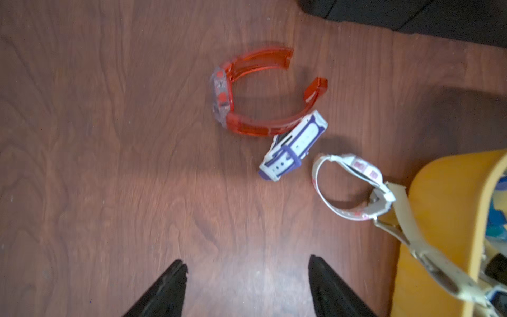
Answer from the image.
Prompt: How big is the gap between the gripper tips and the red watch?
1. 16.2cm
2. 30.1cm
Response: 1

